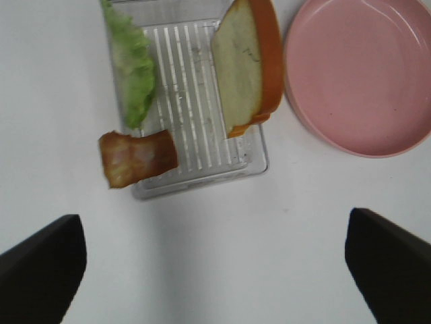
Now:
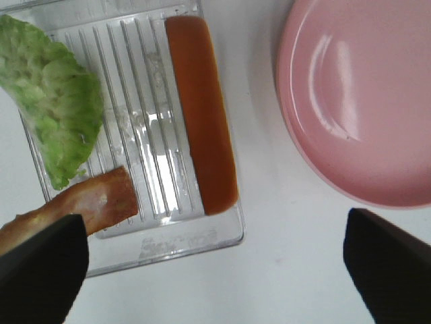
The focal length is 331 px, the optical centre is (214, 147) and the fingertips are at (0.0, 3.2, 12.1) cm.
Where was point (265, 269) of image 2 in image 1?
[276, 217]
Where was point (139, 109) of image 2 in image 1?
[184, 88]
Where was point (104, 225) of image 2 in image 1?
[150, 174]
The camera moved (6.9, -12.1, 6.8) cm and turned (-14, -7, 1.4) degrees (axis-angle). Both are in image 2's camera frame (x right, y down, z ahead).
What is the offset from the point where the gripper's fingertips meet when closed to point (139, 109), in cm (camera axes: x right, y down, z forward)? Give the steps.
Match in image 1: (184, 88)
Lens distortion: small
Corrected for the turn = (184, 88) rotated by (14, 7, -1.4) degrees = (221, 0)
Parallax in y = 0 - 109 = -109 px
Pixels from centre = 0 - 147 = -147 px
Depth = (focal length * move down - pixels from centre * move ahead) / parallax = (331 * (-12.1) - (-147) * 6.8) / (-109) = (-4005.1 - (-999.6)) / (-109) = -3005.5 / (-109) = 27.6 cm
Right of the camera = (x - centre x) * depth / focal length = (139 - 214) * 27.6 / 331 = -6.3 cm
Down from the camera = (y - centre y) * depth / focal length = (109 - 147) * 27.6 / 331 = -3.2 cm
Offset = (right, down, depth) - fingertips = (-6.3, -3.2, 27.6) - (0.0, 3.2, 12.1) = (-6.3, -6.4, 15.5) cm
Is that point where the fingertips would close? no
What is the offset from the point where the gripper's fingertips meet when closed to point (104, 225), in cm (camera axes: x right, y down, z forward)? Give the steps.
Match in image 1: (150, 174)
Lens distortion: small
Corrected for the turn = (150, 174) rotated by (14, 7, -1.4) degrees = (191, 94)
Parallax in y = 94 - 225 = -131 px
Pixels from centre = 94 - 147 = -53 px
Depth = (focal length * move down - pixels from centre * move ahead) / parallax = (331 * (-12.1) - (-53) * 6.8) / (-131) = (-4005.1 - (-360.4)) / (-131) = -3644.7 / (-131) = 27.8 cm
Right of the camera = (x - centre x) * depth / focal length = (104 - 214) * 27.8 / 331 = -9.2 cm
Down from the camera = (y - centre y) * depth / focal length = (225 - 147) * 27.8 / 331 = 6.6 cm
Offset = (right, down, depth) - fingertips = (-9.2, 6.6, 27.8) - (0.0, 3.2, 12.1) = (-9.2, 3.4, 15.7) cm
Is that point where the fingertips would close? no
